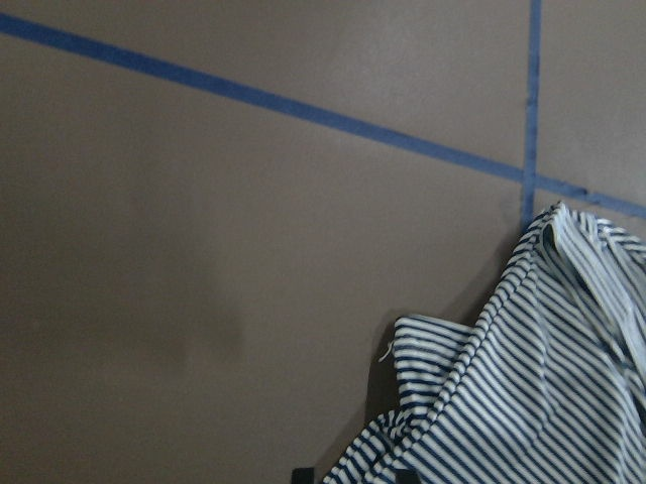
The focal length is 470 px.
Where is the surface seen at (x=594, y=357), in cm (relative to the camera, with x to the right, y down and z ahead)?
(16.7, 7.0, 28.9)

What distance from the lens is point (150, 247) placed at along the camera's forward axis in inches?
8.96

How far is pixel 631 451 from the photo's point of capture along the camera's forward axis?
0.941ft

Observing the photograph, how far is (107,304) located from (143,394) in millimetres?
45

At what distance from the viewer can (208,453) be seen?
8.82 inches

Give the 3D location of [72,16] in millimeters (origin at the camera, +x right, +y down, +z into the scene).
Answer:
(-123, -112, 228)

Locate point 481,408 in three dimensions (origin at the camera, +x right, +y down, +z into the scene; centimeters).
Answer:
(8.4, 8.7, 25.0)

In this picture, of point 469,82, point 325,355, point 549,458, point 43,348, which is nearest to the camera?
point 43,348

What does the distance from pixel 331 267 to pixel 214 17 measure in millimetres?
149

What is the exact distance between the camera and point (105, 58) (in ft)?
0.76

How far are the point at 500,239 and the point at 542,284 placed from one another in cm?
3.9

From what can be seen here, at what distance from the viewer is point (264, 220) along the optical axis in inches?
9.72

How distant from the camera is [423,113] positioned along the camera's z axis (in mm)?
287

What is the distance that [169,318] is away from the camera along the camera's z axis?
0.741 ft

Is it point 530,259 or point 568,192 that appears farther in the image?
point 568,192

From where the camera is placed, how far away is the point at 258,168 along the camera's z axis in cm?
24.9

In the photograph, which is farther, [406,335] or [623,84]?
[623,84]

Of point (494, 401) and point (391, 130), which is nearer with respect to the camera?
point (494, 401)

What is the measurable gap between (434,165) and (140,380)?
20.0 cm

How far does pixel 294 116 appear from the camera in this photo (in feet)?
0.85

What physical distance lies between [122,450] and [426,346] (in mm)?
156

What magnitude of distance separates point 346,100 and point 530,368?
0.19 metres

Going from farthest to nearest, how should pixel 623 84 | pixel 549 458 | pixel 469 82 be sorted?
pixel 623 84
pixel 469 82
pixel 549 458
